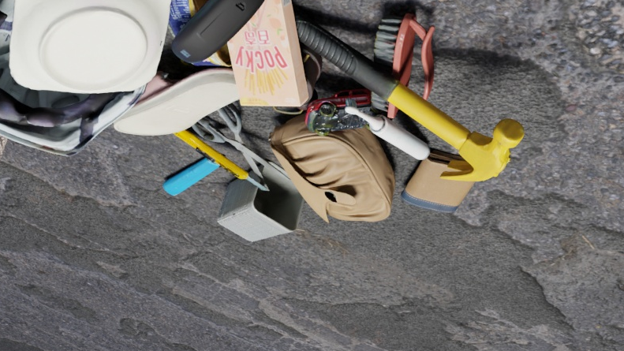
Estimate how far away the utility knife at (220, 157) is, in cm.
109.5
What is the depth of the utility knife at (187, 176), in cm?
119.7
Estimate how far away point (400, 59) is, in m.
0.832
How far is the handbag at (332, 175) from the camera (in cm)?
103.5
